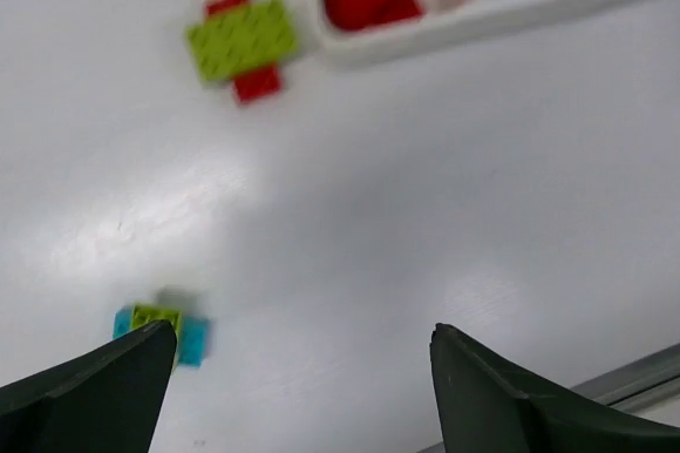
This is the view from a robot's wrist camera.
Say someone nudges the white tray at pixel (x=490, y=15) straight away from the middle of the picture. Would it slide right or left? right
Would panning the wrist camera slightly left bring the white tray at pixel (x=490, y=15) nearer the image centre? no
